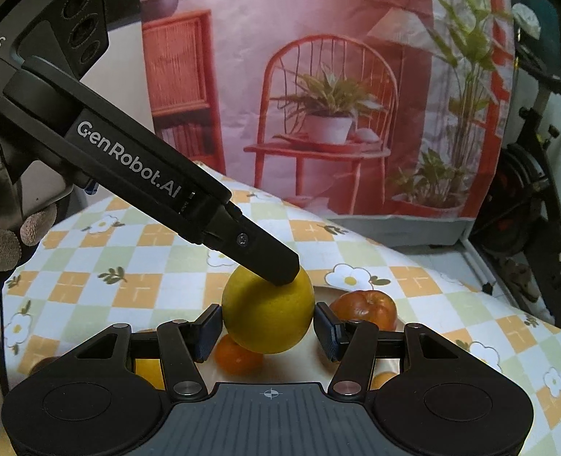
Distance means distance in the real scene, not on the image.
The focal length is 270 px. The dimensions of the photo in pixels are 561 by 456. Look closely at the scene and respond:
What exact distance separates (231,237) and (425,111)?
0.876 m

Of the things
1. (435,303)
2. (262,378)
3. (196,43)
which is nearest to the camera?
(262,378)

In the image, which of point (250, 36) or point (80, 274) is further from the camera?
point (250, 36)

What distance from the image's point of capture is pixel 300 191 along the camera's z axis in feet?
2.885

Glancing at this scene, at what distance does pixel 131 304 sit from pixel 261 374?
16.4 cm

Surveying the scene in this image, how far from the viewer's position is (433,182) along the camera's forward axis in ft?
2.849

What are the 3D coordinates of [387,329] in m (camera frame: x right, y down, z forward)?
(0.081, 0.075, 0.182)

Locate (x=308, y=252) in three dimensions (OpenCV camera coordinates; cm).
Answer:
(3.5, 3.1, 33.9)

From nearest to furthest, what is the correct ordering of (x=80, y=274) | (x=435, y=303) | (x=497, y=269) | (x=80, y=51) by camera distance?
(x=80, y=51) < (x=435, y=303) < (x=80, y=274) < (x=497, y=269)

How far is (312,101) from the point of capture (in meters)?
0.714

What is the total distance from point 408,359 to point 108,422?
0.249 ft

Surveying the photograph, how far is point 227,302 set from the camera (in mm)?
131

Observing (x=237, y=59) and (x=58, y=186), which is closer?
(x=58, y=186)

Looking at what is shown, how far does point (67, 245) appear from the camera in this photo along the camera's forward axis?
339 mm

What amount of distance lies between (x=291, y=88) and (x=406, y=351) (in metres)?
0.752

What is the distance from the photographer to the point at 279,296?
12.4 cm

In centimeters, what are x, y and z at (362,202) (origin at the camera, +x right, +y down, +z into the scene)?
(28.3, -9.1, 91.2)

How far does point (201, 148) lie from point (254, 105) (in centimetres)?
20.2

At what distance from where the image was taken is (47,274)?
0.282 meters

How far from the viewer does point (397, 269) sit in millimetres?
315

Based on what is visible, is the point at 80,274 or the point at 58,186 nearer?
the point at 58,186

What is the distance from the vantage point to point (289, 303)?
0.125 metres

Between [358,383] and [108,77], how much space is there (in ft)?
4.155
